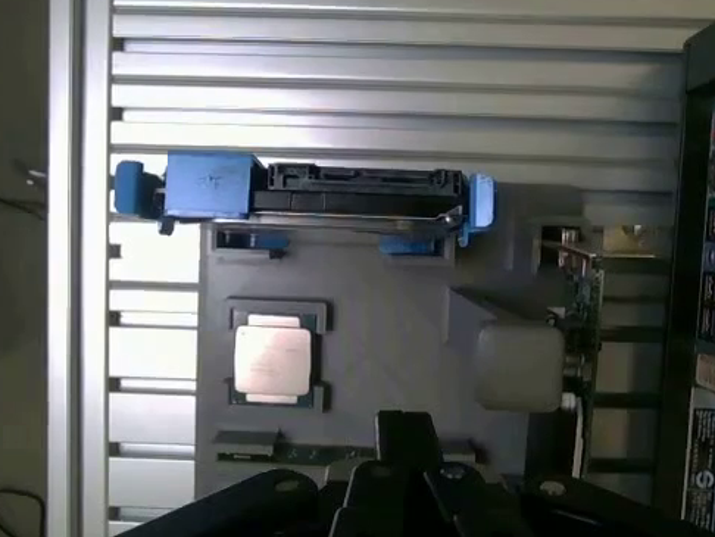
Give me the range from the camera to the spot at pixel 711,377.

approximately 30.1 cm

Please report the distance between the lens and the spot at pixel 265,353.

approximately 32.0 cm

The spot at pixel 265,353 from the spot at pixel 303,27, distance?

approximately 18.8 cm

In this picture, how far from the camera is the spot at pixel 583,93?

approximately 33.1 cm

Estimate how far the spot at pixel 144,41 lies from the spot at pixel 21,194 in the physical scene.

approximately 103.9 cm

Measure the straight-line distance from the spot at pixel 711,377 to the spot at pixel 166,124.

approximately 33.1 cm

